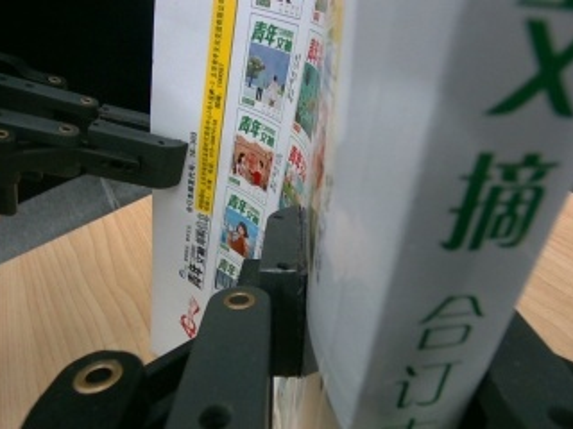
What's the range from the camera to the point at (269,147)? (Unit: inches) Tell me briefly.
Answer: The range from the camera to the point at (269,147) is 6.1 inches.
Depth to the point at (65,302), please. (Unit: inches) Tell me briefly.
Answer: Measured from the camera, the point at (65,302) is 12.4 inches away.
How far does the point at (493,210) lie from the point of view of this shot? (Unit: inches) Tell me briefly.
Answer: Relative to the camera, the point at (493,210) sits at a depth of 1.5 inches.
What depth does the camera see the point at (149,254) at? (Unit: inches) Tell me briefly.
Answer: Looking through the camera, the point at (149,254) is about 13.4 inches away.
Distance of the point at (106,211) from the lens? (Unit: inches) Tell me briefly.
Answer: From the lens, the point at (106,211) is about 53.1 inches away.
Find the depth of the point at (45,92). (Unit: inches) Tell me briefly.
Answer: From the lens, the point at (45,92) is about 6.9 inches away.
